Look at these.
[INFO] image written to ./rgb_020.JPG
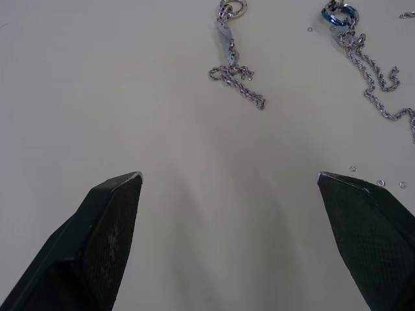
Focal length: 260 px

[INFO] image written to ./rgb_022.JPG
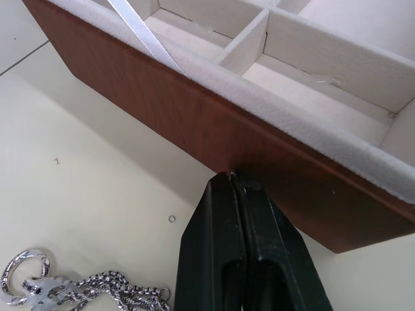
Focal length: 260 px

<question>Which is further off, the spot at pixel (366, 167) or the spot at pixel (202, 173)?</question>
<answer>the spot at pixel (202, 173)</answer>
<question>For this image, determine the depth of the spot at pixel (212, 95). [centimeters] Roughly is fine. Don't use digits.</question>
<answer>eight centimetres</answer>
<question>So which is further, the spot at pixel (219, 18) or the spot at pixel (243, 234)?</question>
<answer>the spot at pixel (219, 18)</answer>
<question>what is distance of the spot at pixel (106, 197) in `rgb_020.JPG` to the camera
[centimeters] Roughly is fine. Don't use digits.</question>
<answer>seven centimetres</answer>
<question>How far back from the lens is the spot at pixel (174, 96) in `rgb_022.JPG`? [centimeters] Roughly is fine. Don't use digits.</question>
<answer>nine centimetres</answer>
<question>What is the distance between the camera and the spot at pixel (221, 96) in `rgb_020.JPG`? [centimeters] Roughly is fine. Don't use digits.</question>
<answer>seventeen centimetres</answer>
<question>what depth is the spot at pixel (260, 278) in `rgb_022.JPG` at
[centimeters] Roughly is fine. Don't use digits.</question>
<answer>six centimetres</answer>
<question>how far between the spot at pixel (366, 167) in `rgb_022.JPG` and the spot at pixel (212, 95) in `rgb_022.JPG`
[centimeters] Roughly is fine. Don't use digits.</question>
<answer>four centimetres</answer>
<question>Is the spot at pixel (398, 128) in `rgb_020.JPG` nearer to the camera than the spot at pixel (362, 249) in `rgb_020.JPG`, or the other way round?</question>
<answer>the spot at pixel (362, 249) in `rgb_020.JPG`</answer>
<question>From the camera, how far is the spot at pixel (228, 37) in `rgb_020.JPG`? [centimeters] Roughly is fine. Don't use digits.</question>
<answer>sixteen centimetres</answer>
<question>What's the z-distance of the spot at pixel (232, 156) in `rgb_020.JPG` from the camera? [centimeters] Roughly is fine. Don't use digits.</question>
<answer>fifteen centimetres</answer>
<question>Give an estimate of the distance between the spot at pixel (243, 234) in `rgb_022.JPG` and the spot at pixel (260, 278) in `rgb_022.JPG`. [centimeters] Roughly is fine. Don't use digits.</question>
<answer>one centimetre</answer>
